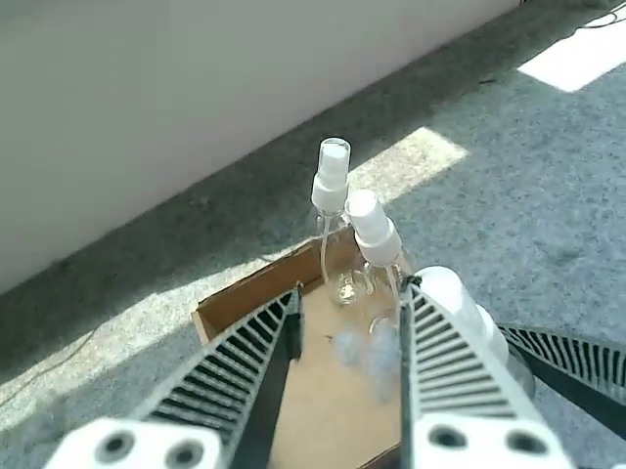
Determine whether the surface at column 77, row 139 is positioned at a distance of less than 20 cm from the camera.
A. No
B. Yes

A. No

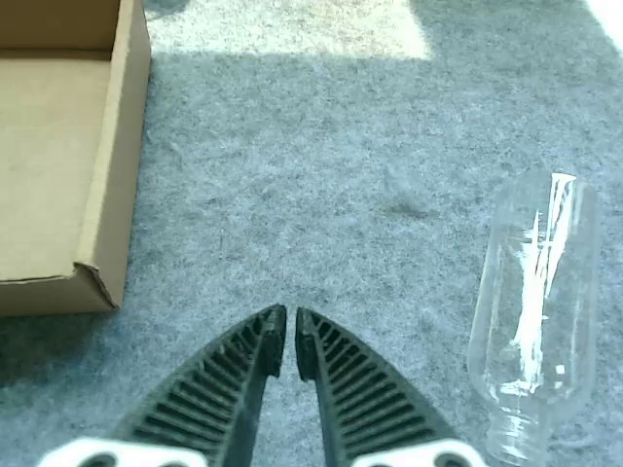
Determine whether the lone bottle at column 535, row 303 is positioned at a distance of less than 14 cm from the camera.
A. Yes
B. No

B. No

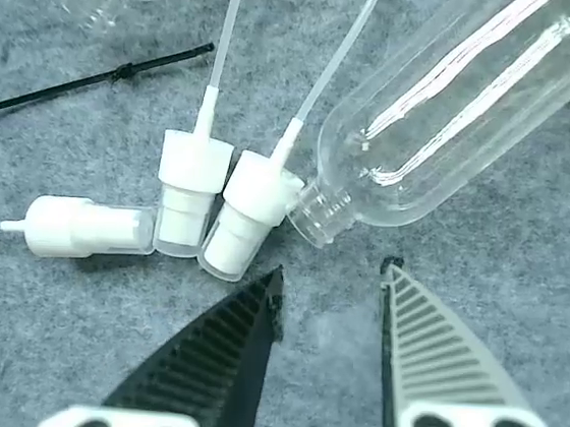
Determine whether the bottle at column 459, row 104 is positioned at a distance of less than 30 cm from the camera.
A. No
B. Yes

B. Yes

